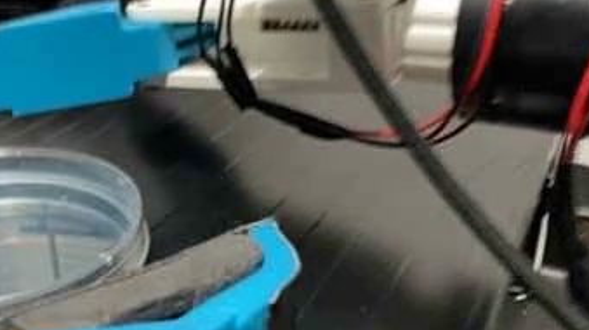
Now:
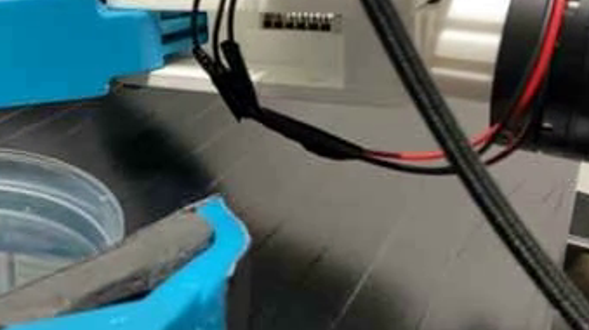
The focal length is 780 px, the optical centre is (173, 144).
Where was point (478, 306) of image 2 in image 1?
[450, 256]
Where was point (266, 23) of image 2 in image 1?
[265, 26]
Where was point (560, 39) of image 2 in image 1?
[500, 29]
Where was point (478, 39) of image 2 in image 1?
[437, 32]
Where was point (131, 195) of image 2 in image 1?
[155, 181]
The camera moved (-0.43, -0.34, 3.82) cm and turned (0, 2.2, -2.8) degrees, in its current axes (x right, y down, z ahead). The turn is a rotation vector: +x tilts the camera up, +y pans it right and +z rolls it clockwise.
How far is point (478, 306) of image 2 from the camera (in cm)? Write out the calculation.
Same point in image 1: (450, 256)
Lens distortion: small
Corrected for the turn = (450, 256) rotated by (0, -2.2, 2.8) degrees = (411, 267)
Disparity in x = 411 - 478 = -67 px
Pixels from centre = 411 - 173 = 238 px
Depth = (focal length * move right - pixels from centre * move ahead) / disparity = (780 * (-0.43) - 238 * 3.82) / (-67) = (-335.4 - 909.16) / (-67) = -1244.56 / (-67) = 18.6 cm
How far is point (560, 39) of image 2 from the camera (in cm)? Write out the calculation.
Same point in image 1: (500, 29)
Lens distortion: small
Corrected for the turn = (500, 29) rotated by (0, -2.2, 2.8) degrees = (470, 46)
Disparity in x = 470 - 560 = -90 px
Pixels from centre = 470 - 173 = 297 px
Depth = (focal length * move right - pixels from centre * move ahead) / disparity = (780 * (-0.43) - 297 * 3.82) / (-90) = (-335.4 - 1134.54) / (-90) = -1469.94 / (-90) = 16.3 cm
